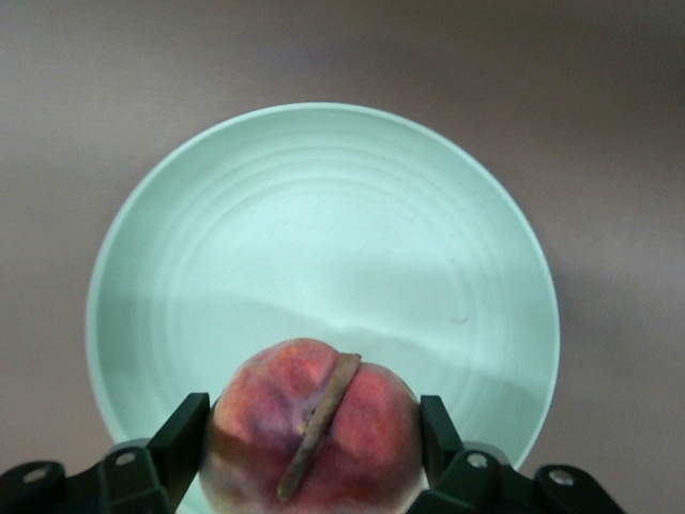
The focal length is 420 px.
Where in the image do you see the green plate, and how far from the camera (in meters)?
(322,245), 0.215 meters

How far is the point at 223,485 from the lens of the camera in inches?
4.70

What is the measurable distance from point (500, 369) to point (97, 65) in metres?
0.264

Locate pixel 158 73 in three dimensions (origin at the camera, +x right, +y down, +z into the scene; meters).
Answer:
(-0.098, -0.098, 0.217)

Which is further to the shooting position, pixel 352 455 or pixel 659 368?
pixel 659 368

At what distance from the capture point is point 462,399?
21.5 centimetres

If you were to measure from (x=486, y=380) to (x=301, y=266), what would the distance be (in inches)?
4.42

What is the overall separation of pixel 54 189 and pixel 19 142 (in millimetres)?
31

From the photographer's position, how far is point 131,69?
217 mm

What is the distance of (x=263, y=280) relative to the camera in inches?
8.56

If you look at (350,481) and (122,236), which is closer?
(350,481)

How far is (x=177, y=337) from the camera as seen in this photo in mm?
218

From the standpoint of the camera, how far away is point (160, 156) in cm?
22.1

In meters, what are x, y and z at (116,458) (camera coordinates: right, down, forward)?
(-0.061, 0.053, 0.108)

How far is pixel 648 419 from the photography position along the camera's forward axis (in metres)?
0.217

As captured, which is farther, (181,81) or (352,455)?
(181,81)

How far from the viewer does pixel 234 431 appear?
0.402 feet

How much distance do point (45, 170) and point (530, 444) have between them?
290mm
